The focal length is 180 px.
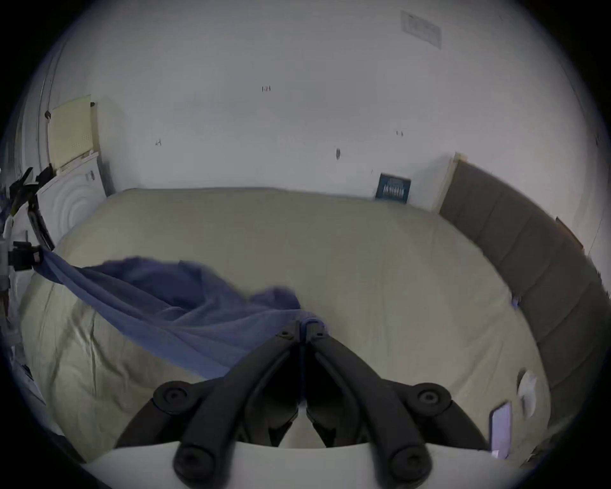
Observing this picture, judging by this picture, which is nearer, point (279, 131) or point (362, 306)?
point (362, 306)

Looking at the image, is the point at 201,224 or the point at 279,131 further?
the point at 279,131

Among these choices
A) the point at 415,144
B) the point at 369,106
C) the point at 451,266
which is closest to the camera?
the point at 451,266

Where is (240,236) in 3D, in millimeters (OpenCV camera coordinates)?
(-181, -25, 482)

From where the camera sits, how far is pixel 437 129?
0.593 metres

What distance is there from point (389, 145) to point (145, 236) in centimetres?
102.7

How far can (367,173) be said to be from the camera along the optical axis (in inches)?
30.57

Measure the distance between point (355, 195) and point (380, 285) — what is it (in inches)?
22.88

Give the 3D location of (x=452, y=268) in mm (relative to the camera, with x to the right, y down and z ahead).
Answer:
(426, 68, 410)

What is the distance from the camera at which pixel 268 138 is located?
0.701m

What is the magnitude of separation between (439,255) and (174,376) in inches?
26.99

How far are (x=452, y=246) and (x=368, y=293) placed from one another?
41.7 cm

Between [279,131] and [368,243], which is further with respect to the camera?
[279,131]

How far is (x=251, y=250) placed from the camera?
436mm

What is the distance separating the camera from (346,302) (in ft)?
1.094

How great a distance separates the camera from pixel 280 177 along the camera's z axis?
80.7cm

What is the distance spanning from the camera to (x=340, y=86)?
549 millimetres

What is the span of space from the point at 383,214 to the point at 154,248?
31.43 inches

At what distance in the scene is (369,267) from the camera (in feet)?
1.358

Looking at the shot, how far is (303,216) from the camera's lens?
60.3cm

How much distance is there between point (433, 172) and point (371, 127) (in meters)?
0.401

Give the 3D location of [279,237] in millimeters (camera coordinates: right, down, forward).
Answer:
(-70, -20, 490)

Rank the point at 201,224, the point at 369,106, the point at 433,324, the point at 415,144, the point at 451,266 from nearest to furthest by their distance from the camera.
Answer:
the point at 433,324
the point at 451,266
the point at 201,224
the point at 369,106
the point at 415,144
